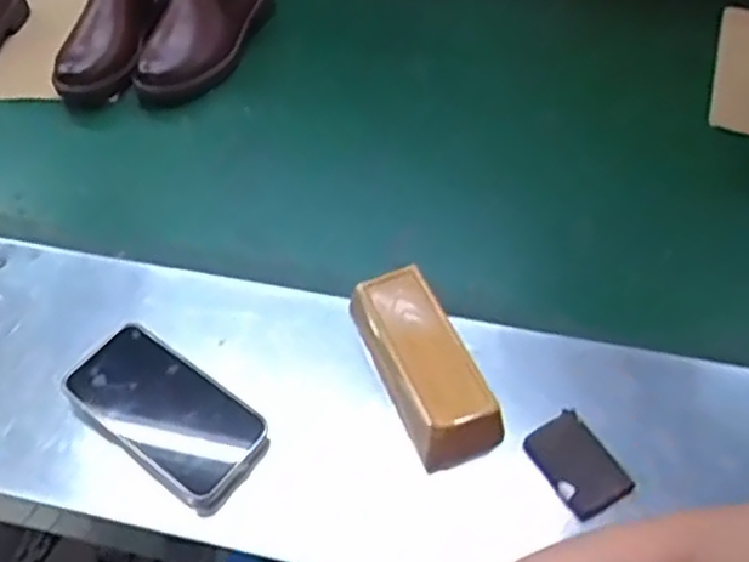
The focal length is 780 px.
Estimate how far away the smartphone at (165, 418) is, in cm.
61.1
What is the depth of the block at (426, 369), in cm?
61.4
